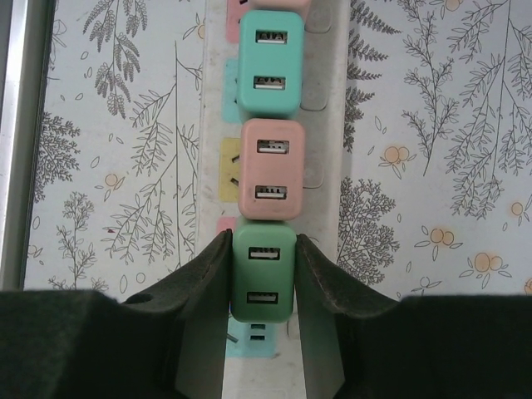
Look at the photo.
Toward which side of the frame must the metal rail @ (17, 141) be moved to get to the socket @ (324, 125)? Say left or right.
right
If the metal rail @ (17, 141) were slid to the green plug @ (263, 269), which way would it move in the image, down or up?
down
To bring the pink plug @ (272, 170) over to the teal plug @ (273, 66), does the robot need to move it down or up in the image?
up
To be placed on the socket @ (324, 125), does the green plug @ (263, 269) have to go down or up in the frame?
up
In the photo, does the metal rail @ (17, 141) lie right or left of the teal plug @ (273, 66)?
left
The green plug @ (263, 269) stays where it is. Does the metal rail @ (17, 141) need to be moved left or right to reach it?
right
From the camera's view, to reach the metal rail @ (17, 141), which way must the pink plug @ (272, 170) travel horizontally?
left
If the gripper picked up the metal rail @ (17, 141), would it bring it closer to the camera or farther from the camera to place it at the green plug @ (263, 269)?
closer
